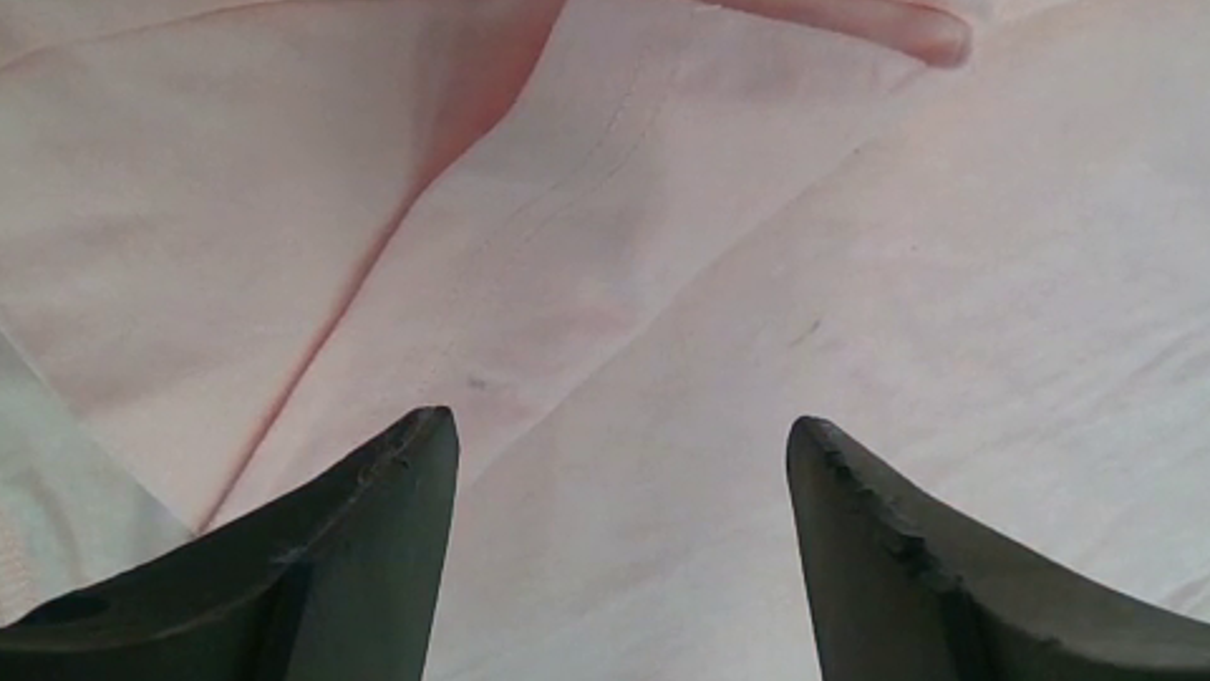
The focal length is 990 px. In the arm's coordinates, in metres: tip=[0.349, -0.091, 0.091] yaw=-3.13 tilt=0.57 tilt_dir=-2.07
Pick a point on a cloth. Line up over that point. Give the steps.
Cloth: at (263, 54)
Where the gripper would land: (522, 273)
Error right in the image ≈ -0.048 m
Error up in the image ≈ 0.049 m
Image right, in the arm's axes = (cos(yaw), sin(yaw)) = (cos(-3.13), sin(-3.13)) = (-1.000, -0.012)
Image up, in the arm's axes = (-sin(yaw), cos(yaw)) = (0.012, -1.000)
Move = error right × image right + error up × image up = -0.048 × (-1.000, -0.012) + 0.049 × (0.012, -1.000) = (0.049, -0.048) m
Goal = tip + move = (0.349, -0.091) + (0.049, -0.048) = (0.398, -0.139) m
Distance to move = √(0.049² + (-0.048)²) = 0.069 m
Lined up to begin with (within 0.02 m)? 0.069 ≥ 0.02, so no
